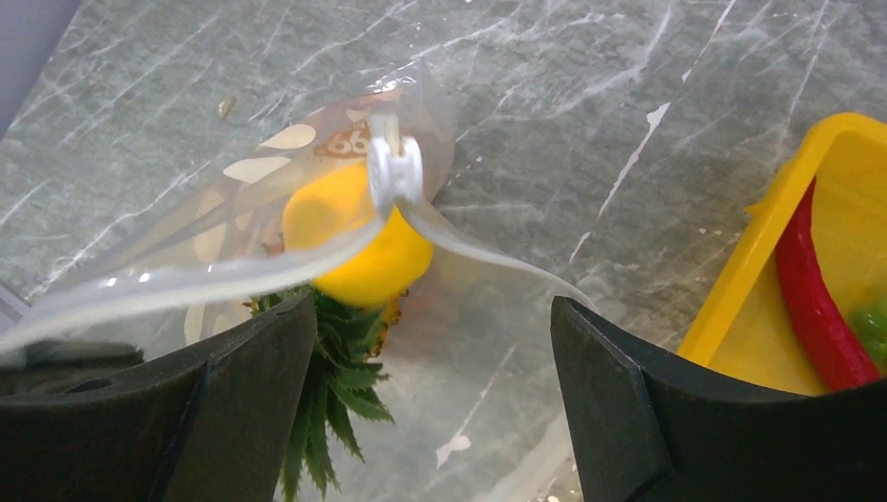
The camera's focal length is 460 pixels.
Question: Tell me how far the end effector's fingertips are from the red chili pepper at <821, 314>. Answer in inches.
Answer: Approx. 11 in.

